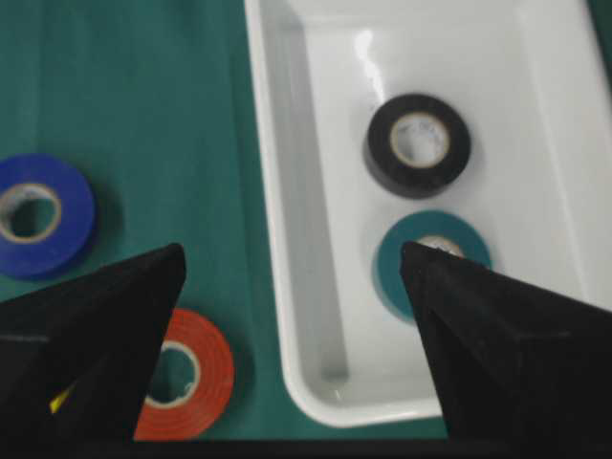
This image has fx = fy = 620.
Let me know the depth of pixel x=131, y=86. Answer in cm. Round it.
About 41 centimetres.
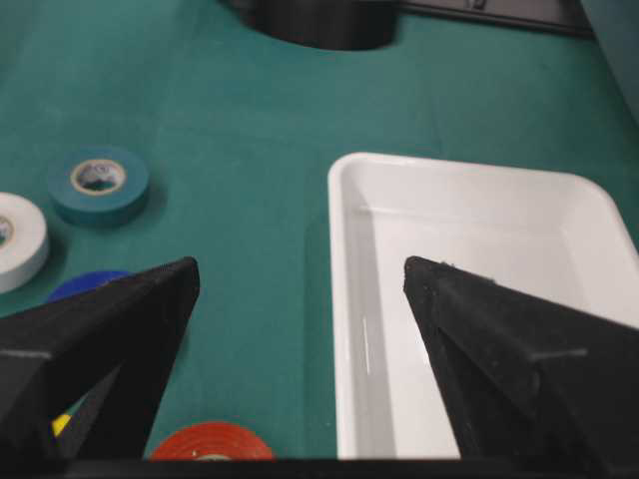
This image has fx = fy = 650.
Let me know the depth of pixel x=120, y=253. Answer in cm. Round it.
About 44 centimetres.
